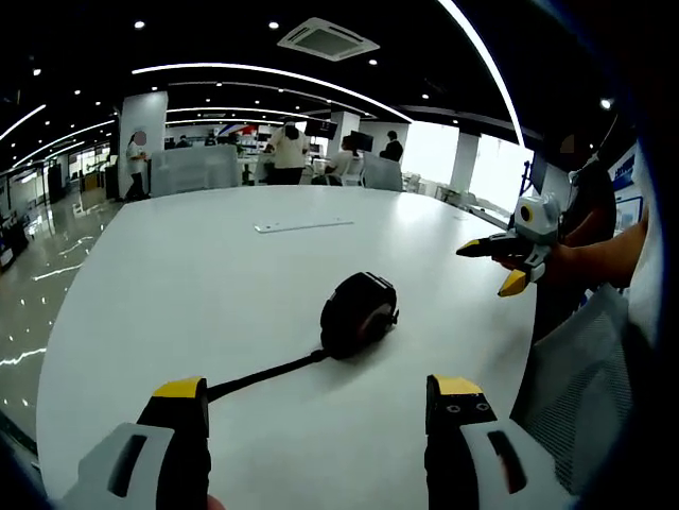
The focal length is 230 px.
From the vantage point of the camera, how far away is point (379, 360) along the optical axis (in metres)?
0.24

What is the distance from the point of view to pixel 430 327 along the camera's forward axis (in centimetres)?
29.5

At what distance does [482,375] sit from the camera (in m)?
0.22

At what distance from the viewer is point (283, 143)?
3.11 meters

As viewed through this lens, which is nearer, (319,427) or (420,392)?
(319,427)

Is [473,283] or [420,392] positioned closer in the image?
[420,392]

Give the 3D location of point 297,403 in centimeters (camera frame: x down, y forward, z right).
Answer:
(12.3, 18.1, -2.7)

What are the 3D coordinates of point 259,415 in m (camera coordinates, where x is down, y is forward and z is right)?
(0.129, 0.162, -0.060)

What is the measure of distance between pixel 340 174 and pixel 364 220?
3.27 m

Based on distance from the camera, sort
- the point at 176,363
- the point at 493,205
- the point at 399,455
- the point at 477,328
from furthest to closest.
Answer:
the point at 493,205
the point at 477,328
the point at 176,363
the point at 399,455

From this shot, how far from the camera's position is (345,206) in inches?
32.99

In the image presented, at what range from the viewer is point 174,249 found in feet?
1.27

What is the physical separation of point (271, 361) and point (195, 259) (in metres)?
0.26

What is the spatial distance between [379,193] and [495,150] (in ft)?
16.66

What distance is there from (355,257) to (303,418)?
34.0 centimetres

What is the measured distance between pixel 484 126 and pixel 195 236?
252.79 inches

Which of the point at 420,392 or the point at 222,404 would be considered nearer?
the point at 222,404

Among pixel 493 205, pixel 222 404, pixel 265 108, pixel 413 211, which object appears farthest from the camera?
pixel 265 108

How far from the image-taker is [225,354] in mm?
213

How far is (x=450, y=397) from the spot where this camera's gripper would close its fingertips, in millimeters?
65

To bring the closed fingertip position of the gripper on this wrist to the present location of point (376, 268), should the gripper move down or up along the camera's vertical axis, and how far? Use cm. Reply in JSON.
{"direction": "up", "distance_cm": 6.1}

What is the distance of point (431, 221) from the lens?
0.90 meters

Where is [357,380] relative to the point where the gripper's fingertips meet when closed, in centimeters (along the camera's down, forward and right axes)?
(5.6, 9.5, 2.8)

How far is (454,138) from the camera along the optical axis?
446.2 cm

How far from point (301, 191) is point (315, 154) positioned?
4479 mm

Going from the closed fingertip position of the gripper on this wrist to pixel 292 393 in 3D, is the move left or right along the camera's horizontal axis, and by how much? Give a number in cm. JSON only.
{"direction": "left", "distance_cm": 3.6}

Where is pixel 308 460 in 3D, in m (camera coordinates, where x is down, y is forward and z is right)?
(0.153, 0.132, -0.015)
